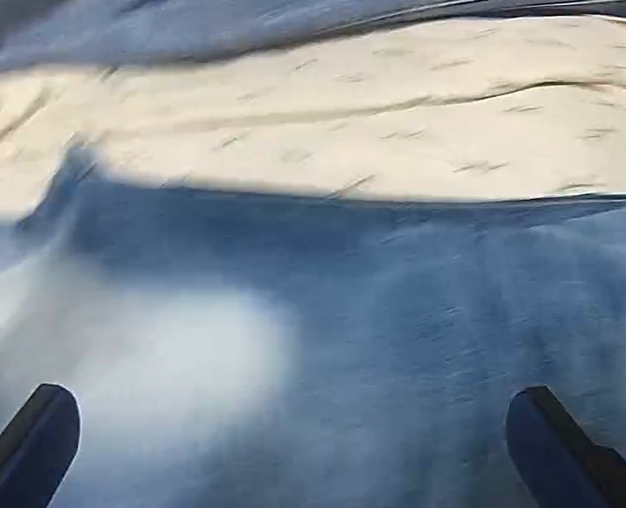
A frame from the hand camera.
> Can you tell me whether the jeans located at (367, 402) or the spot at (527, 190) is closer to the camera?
The jeans located at (367, 402).
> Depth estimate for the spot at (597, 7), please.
Roughly 0.379 metres.
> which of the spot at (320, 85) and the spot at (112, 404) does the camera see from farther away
The spot at (320, 85).
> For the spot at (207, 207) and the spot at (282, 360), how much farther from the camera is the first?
Roughly 0.040 metres.
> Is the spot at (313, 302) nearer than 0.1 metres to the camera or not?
No.
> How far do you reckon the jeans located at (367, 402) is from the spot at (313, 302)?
Roughly 0.047 metres.
